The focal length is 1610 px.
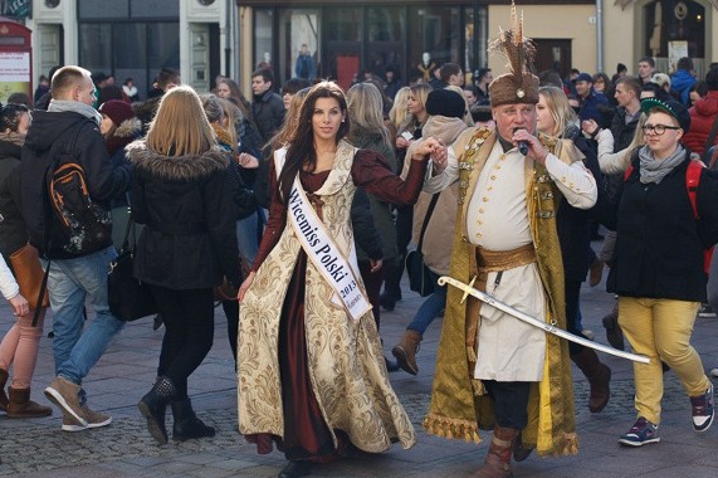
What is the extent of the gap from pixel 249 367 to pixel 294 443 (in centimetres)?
42

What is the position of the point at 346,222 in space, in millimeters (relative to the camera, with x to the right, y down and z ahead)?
(-60, -80, 7642)

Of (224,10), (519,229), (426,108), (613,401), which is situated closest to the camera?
(519,229)

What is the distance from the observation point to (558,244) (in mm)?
7489

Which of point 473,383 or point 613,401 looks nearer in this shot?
point 473,383

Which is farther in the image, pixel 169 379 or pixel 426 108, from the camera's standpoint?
pixel 426 108

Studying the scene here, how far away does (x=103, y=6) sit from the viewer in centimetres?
3925

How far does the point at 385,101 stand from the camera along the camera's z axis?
56.2ft

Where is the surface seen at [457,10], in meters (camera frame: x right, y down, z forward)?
(2.04, -4.75, 33.52)

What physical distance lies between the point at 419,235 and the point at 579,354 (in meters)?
1.89

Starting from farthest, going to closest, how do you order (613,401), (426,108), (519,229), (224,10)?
(224,10) → (426,108) → (613,401) → (519,229)

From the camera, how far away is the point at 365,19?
1372 inches

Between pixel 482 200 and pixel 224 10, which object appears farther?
pixel 224 10

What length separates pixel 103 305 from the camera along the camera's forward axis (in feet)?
28.9

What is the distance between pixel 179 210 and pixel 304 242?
0.92 meters

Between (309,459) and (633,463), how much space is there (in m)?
1.55

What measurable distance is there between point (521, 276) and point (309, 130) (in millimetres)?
1232

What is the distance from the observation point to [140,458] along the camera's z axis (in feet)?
26.2

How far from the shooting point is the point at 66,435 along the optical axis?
27.9 ft

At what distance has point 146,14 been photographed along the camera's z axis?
3855 centimetres

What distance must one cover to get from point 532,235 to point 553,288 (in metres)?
0.28

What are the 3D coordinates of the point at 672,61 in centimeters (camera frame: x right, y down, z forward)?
(583, -331, 3002)

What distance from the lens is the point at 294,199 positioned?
7.62 meters
